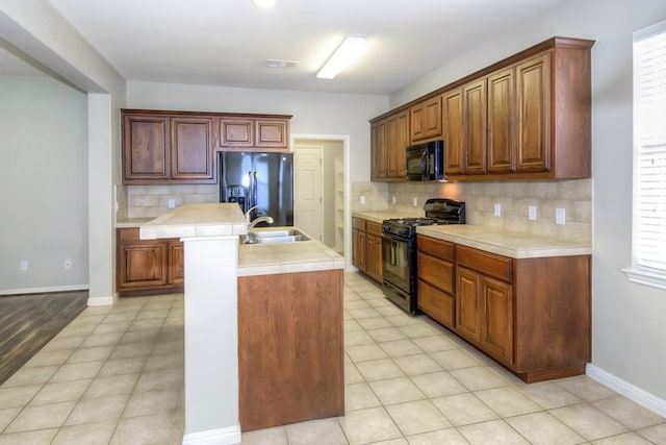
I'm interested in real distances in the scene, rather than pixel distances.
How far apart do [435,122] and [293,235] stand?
1.90m

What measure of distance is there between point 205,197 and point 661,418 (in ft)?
16.3

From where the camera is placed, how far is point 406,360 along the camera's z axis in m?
3.08

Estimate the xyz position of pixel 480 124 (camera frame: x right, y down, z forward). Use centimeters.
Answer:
(124, -82, 342)

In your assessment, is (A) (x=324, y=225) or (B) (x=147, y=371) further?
(A) (x=324, y=225)

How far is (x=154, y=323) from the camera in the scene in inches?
154

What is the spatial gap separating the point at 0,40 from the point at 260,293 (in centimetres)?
331

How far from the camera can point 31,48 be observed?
294 cm

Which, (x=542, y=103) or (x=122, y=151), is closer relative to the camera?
(x=542, y=103)

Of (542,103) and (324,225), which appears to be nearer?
(542,103)

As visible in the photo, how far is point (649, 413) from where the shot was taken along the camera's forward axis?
2.32 metres

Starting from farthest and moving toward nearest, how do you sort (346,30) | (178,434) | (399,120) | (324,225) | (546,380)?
(324,225) > (399,120) > (346,30) > (546,380) > (178,434)

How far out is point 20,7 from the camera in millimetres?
2500

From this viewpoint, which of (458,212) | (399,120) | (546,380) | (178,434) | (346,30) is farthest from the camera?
(399,120)

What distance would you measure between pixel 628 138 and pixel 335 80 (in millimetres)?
3534

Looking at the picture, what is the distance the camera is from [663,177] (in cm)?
229

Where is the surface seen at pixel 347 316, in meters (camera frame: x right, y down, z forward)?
(0.14, 0.95, 4.10)

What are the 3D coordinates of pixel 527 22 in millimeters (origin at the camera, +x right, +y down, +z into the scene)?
(1600, -1647, 3346)

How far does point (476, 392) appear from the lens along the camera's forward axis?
8.48ft

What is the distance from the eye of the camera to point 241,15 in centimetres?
320

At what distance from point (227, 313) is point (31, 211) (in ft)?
14.1

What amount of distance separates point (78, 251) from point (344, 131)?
12.8 feet

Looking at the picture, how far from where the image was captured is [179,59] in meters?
4.32
